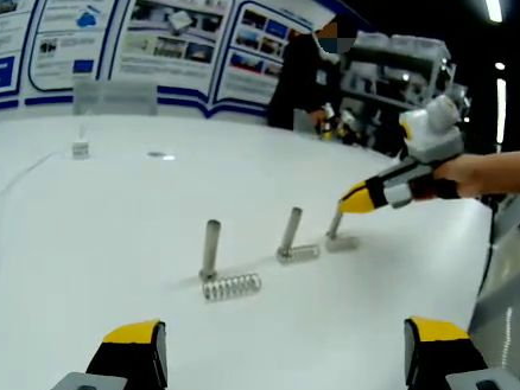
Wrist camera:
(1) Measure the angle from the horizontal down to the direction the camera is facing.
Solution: 22°
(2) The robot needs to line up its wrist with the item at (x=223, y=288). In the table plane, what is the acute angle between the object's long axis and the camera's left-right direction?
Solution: 28°
